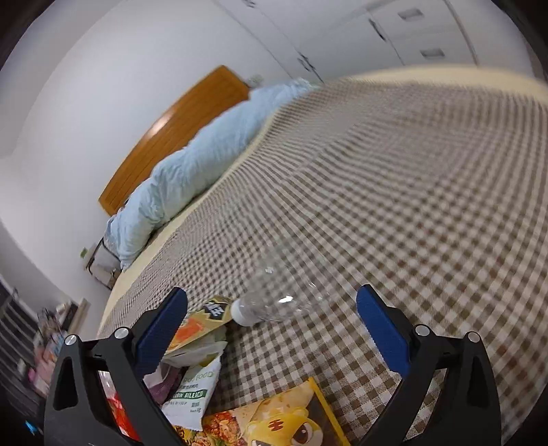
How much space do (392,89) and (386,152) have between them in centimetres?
25.5

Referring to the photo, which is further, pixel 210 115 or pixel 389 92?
pixel 210 115

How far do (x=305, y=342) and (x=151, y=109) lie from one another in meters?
2.09

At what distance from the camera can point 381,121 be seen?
295mm

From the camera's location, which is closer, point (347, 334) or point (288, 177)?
point (347, 334)

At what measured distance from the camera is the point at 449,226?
13.2cm

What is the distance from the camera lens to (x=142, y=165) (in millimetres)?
1608

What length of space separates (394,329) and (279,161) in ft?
1.46

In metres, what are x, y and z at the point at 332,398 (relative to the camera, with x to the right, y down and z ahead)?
(0.043, 0.122, 0.110)

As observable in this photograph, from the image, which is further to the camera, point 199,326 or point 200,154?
point 200,154

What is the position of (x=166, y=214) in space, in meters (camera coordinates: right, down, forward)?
(-0.507, -0.059, 0.919)

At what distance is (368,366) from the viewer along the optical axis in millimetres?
112

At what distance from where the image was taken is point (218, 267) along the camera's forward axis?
1.104ft

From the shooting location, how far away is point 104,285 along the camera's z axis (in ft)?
5.06

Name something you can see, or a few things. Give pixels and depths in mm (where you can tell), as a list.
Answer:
- clear plastic bottle (274, 302)
- yellow food packet (284, 422)
- white-and-green packet (193, 394): 145 mm

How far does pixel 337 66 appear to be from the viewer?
3.633 feet

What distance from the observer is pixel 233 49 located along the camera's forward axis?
1.44 metres

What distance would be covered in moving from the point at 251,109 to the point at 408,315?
0.82 m
